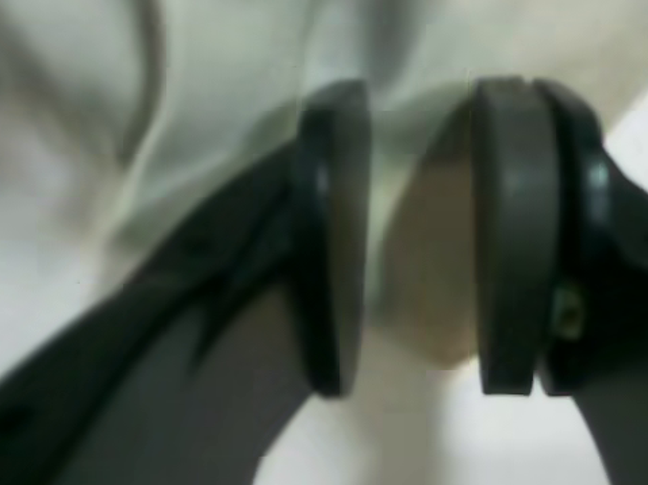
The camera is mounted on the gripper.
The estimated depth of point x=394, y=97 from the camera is 126 millimeters.
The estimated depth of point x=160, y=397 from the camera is 73 millimeters.
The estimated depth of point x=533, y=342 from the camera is 92 millimeters.
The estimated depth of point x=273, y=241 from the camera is 90 millimeters.
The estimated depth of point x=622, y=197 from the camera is 88 millimeters.
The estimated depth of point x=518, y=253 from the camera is 87 millimeters.
